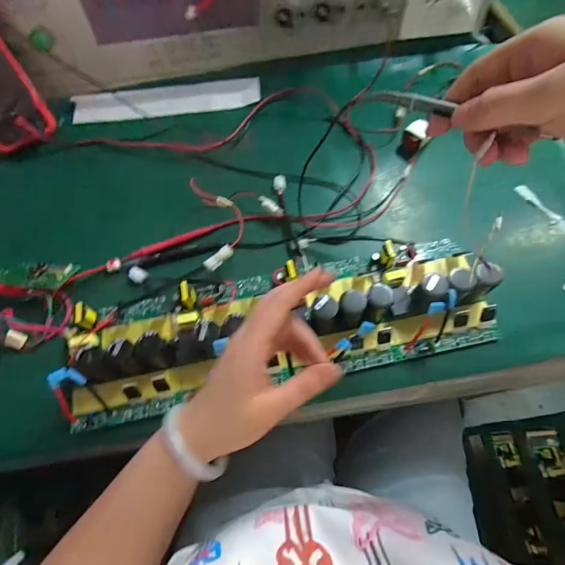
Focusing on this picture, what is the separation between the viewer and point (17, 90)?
1.698 ft

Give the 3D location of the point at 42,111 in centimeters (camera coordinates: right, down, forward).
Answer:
(-36.7, -26.2, 53.9)

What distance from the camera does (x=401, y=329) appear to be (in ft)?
1.336

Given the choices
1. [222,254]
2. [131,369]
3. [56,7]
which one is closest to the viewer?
[131,369]

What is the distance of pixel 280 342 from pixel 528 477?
0.726 meters

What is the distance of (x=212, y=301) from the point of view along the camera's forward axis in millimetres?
430

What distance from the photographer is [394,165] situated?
0.510 meters

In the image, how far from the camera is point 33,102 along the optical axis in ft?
1.737

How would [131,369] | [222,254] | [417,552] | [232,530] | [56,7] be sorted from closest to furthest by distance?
[417,552] → [232,530] → [131,369] → [222,254] → [56,7]

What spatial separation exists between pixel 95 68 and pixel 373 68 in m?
0.446

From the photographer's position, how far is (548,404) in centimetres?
96.8

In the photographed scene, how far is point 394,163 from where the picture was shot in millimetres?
513

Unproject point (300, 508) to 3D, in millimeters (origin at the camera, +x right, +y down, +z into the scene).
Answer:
(14, 171, 267)

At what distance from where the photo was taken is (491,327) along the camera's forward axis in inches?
15.99

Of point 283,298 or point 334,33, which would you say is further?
point 334,33

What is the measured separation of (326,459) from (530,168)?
0.505 metres

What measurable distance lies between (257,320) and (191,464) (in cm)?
11.1

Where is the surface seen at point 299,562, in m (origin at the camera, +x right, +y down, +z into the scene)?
(0.011, 0.183, 0.229)

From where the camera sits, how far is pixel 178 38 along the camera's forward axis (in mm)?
539

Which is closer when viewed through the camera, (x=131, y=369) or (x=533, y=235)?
(x=131, y=369)

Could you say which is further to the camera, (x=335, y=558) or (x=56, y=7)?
(x=56, y=7)

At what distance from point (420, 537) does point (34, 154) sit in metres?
0.678

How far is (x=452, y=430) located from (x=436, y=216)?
368 millimetres
